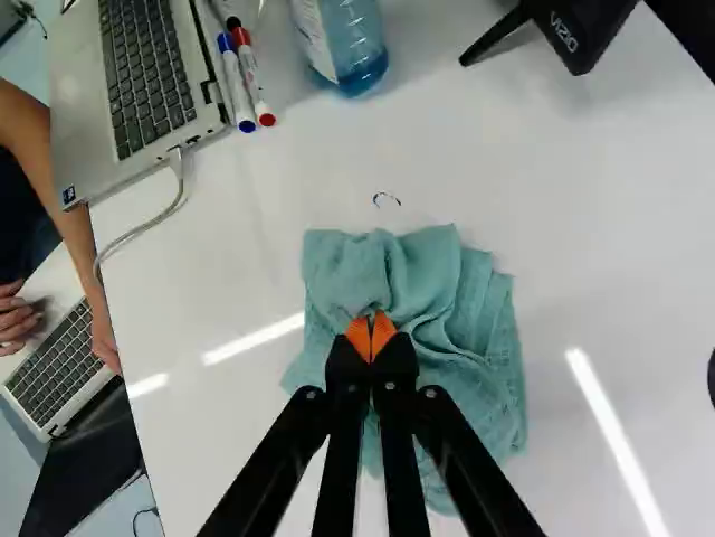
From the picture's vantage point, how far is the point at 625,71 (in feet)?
0.71

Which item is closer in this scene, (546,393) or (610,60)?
(546,393)

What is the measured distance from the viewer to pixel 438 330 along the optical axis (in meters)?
0.19

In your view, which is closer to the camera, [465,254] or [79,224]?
[465,254]

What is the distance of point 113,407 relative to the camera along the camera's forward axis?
41.5 centimetres

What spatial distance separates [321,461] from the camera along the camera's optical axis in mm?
213

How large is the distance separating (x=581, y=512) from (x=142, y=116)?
530 millimetres

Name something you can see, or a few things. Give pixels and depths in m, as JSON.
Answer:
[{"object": "white table", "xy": [603, 212], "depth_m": 0.205}, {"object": "green towel", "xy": [486, 324], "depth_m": 0.198}]

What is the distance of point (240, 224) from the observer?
0.26m

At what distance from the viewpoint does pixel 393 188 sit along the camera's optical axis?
0.24 m

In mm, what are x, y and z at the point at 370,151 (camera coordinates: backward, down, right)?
(-246, -117, 2)

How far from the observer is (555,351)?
198 millimetres

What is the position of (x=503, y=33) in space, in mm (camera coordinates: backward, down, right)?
(-217, -204, 113)

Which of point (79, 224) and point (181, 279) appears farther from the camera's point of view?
point (79, 224)

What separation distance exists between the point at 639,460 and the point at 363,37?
1.220ft

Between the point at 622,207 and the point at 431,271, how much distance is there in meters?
0.16

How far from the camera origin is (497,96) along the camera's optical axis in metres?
0.23

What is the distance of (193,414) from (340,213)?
0.739ft
